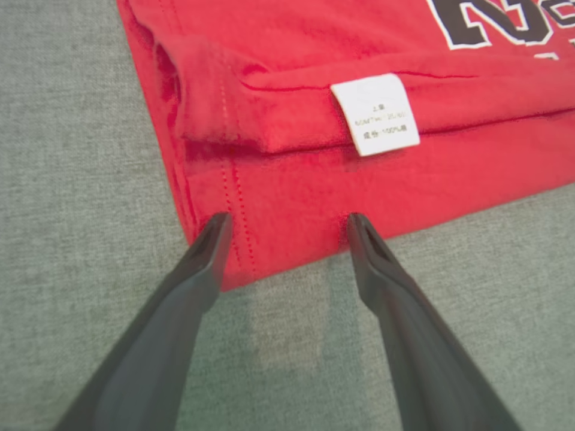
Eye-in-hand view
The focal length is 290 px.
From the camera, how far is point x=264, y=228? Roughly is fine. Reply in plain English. Looking through the camera, point x=264, y=228 is about 4 inches away.
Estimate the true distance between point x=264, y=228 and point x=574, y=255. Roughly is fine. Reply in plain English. Straight-line distance, point x=264, y=228 to point x=574, y=255: 6 inches.
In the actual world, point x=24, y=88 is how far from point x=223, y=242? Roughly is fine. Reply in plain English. Measured in 3D, the distance from point x=24, y=88 to point x=223, y=242 is 4 inches.
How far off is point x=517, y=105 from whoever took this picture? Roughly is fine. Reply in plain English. The distance from the camera to point x=517, y=105 comes out to 5 inches.
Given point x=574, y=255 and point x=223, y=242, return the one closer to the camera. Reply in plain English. In the depth comparison of point x=574, y=255 and point x=223, y=242, the closer one is point x=223, y=242.
